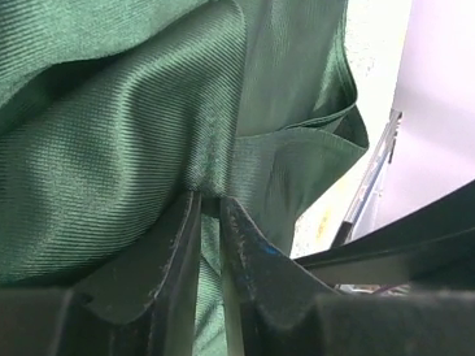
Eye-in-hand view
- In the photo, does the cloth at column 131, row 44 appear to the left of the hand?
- yes
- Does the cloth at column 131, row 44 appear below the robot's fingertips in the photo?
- no
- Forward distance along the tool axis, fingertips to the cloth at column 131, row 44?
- 5 millimeters
